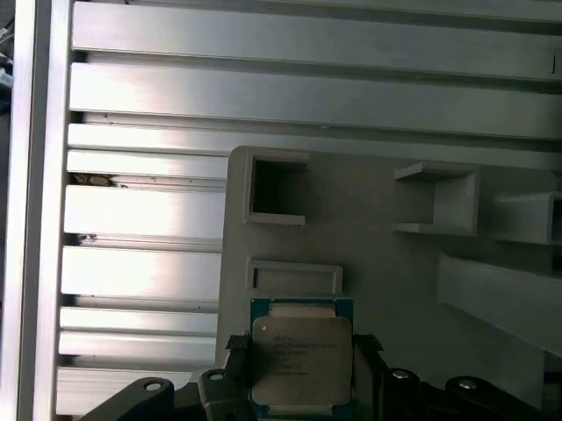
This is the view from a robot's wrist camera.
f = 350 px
What depth would a depth sensor at the camera report for the spot at <486, 119>?
(A) 34.3 centimetres
(B) 22.6 centimetres
B
Guess how far the spot at <332, 183> is from the lens.
(A) 21.8 centimetres
(B) 45.7 centimetres
(C) 10.4 centimetres
A
How far back from the lens is the spot at <167, 302>?
(A) 41.2 centimetres
(B) 22.3 centimetres
B
From where the camera is, is the spot at <469, 350> the more distant one compared to the spot at <362, 362>?
(A) No
(B) Yes
B
